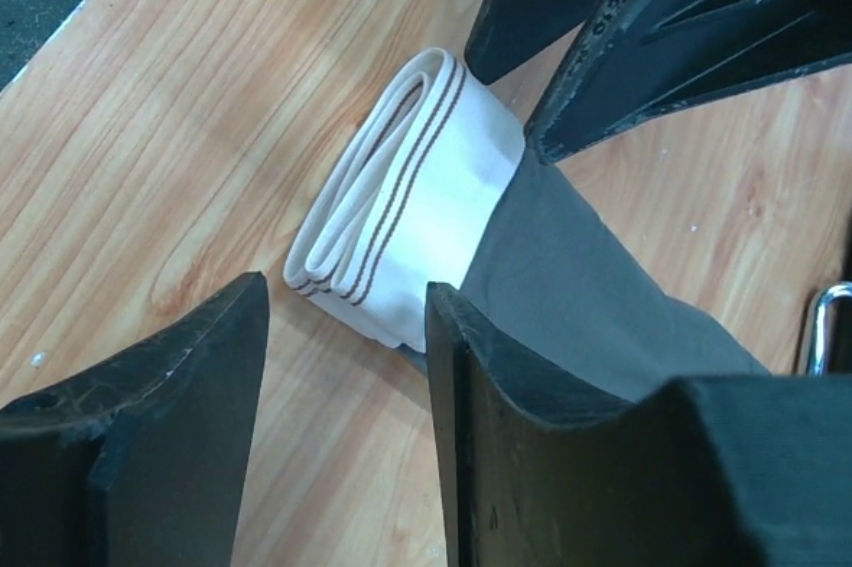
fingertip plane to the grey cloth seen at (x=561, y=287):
4 centimeters
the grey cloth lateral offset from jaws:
7 centimeters to the right
